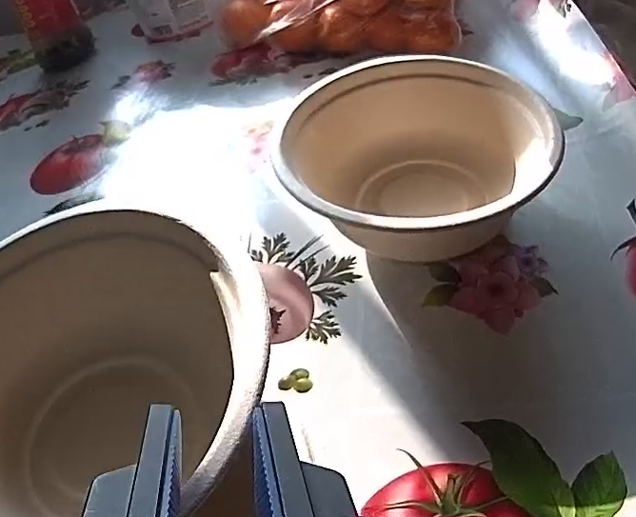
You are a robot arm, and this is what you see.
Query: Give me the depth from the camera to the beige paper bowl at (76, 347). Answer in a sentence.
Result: The estimated depth of the beige paper bowl at (76, 347) from the camera is 18.8 cm.
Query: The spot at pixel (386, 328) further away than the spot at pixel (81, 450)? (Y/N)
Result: Y
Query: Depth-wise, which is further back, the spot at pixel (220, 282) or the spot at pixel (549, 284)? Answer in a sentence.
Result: Between the spot at pixel (220, 282) and the spot at pixel (549, 284), the object deeper in the scene is the spot at pixel (549, 284).
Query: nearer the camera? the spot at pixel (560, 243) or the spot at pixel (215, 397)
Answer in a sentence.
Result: When the spot at pixel (560, 243) and the spot at pixel (215, 397) are compared by distance to the camera, the closer is the spot at pixel (215, 397).
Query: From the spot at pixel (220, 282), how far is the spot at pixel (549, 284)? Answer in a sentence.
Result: A straight line from the spot at pixel (220, 282) to the spot at pixel (549, 284) would be 15.8 cm long.
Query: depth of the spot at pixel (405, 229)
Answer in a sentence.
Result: Along the camera's viewing axis, the spot at pixel (405, 229) is 21.2 cm out.
